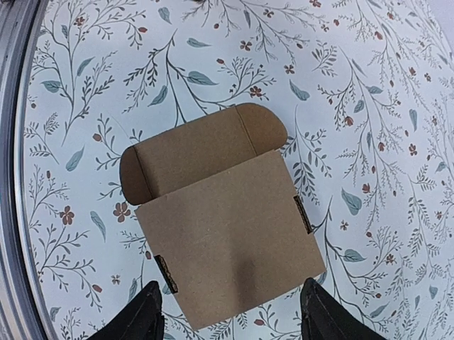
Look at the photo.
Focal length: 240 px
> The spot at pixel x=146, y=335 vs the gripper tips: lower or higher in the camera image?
lower
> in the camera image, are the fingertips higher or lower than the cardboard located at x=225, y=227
lower
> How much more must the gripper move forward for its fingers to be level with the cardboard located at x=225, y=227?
66 millimetres
